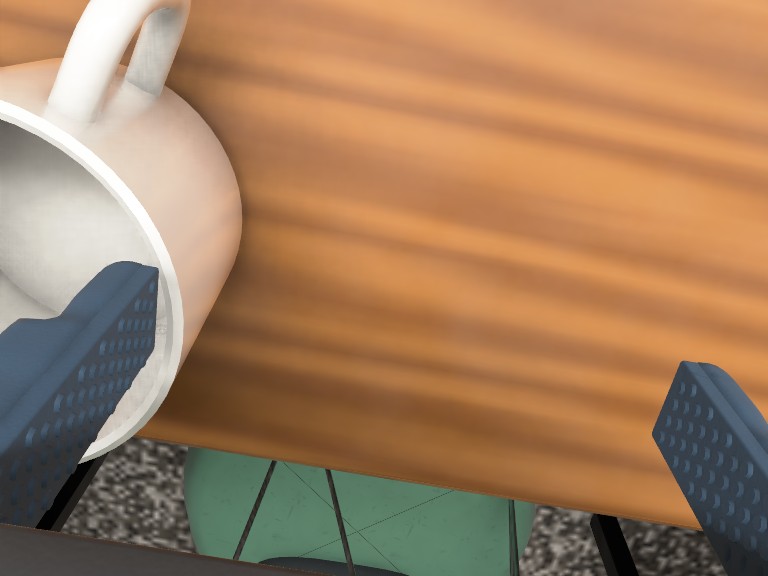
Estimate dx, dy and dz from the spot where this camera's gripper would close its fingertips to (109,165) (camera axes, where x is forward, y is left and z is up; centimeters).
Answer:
(0.2, 6.7, 4.1)

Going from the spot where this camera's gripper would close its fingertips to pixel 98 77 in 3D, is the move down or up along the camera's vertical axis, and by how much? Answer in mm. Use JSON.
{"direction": "up", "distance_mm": 61}

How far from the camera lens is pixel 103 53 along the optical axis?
15.3cm

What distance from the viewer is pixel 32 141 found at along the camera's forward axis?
0.227 metres

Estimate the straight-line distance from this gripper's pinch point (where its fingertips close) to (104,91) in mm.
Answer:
92

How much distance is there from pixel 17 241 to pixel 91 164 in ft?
0.358

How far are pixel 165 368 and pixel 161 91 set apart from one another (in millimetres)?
87

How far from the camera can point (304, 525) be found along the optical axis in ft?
3.259

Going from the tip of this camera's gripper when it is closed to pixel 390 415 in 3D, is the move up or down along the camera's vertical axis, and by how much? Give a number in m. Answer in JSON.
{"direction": "down", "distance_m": 0.035}

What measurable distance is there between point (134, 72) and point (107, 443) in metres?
0.103

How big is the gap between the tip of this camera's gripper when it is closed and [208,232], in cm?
7.5

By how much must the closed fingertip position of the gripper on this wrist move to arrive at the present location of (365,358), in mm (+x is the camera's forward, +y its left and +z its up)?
(111, 14, -12)

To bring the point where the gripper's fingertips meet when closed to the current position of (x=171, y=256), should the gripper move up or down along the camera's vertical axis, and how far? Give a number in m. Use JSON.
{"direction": "up", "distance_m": 0.021}

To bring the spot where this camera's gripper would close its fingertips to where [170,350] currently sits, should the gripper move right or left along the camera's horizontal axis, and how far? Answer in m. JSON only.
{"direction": "left", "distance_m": 0.058}

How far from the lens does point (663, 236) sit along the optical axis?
0.240 m

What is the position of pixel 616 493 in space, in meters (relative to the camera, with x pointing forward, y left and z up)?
(0.285, -0.094, -0.083)

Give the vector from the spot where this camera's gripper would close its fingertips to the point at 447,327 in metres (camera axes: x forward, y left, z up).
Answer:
(0.105, -0.016, 0.000)

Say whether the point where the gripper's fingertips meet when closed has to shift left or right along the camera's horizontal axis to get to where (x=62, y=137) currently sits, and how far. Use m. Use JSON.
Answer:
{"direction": "left", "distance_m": 0.075}

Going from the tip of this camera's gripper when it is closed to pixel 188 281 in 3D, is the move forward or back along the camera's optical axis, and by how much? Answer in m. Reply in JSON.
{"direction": "forward", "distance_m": 0.020}

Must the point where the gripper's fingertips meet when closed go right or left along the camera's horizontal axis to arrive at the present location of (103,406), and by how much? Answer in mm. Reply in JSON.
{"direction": "left", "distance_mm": 56}
